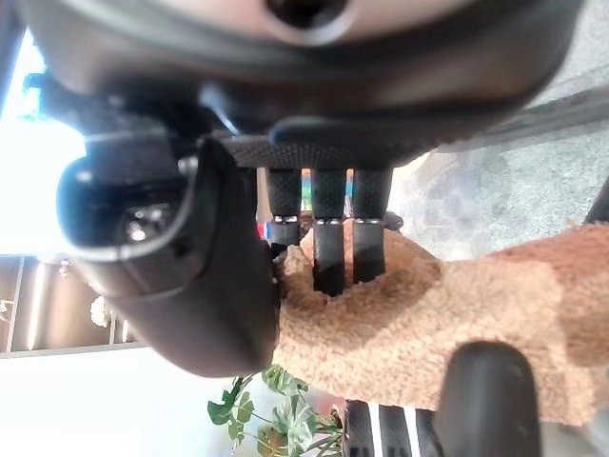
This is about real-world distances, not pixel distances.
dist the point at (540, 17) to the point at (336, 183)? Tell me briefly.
~71 mm
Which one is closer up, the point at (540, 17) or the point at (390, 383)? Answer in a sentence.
The point at (540, 17) is in front.
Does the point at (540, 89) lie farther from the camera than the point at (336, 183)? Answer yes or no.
No.
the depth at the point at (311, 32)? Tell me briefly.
Looks like 45 mm.
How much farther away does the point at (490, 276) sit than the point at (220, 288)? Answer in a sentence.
The point at (490, 276) sits 24 mm further back.
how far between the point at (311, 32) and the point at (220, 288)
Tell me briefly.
Estimated: 55 mm.
